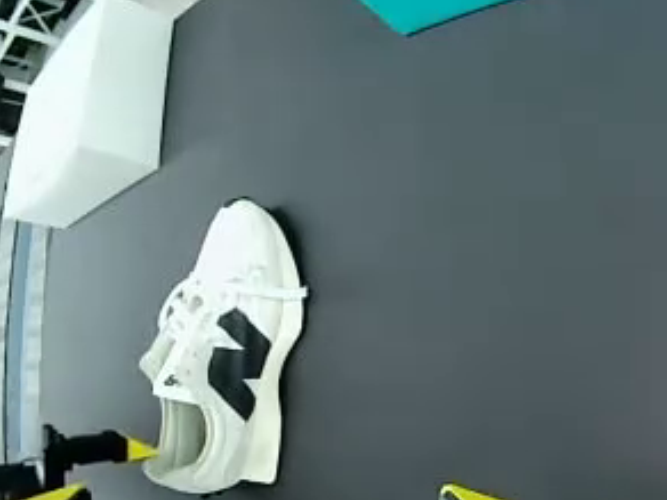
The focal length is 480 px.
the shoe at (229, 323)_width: 122 millimeters
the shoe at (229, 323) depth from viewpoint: 436 millimeters
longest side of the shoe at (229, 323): 281 millimeters
